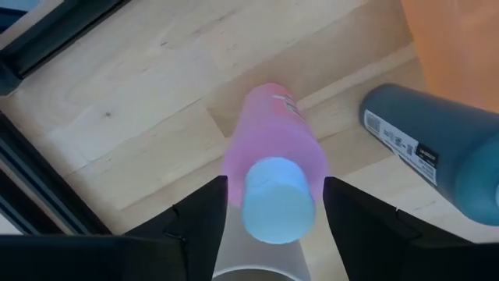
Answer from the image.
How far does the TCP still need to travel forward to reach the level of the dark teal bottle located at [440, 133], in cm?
Something like 3.0 centimeters.

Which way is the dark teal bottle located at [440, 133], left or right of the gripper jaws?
Looks like right.

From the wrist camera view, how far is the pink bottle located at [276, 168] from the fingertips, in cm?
1.9 centimeters from the fingertips.

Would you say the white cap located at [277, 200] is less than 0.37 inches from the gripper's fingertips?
No.

